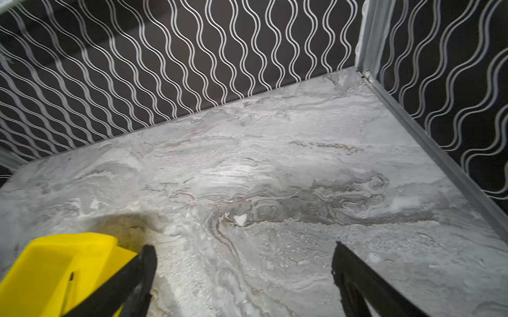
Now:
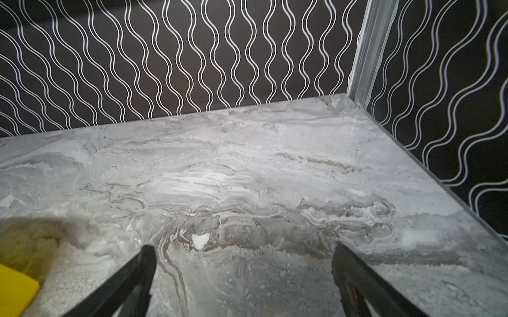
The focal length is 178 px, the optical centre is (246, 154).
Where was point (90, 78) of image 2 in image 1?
[120, 92]
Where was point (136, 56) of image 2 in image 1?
[155, 67]
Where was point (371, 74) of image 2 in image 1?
[379, 43]
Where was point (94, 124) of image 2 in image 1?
[131, 130]
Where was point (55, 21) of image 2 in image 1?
[83, 50]
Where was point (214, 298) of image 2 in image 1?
[257, 255]
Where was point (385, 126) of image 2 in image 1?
[393, 95]
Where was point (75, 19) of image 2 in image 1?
[99, 45]
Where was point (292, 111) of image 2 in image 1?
[302, 96]
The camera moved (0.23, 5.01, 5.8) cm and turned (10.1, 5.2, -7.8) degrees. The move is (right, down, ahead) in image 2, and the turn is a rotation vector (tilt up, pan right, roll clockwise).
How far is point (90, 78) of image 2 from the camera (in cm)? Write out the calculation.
Match in image 1: (120, 92)
Lens distortion: small
Corrected for the turn = (120, 92) rotated by (-10.1, -5.2, 7.8) degrees = (110, 105)
Shift in y = 105 - 78 = 27 px
Pixels from centre = 105 - 154 = -49 px
Depth = (focal length * move down - pixels from centre * move ahead) / shift = (178 * 5.01 - (-49) * 5.8) / 27 = (891.78 - (-284.2)) / 27 = 1175.98 / 27 = 43.6 cm
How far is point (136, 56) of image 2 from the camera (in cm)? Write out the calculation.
Match in image 1: (155, 67)
Lens distortion: small, but non-square pixels can throw off triangulation
Depth by eye ≈ 41.2 cm
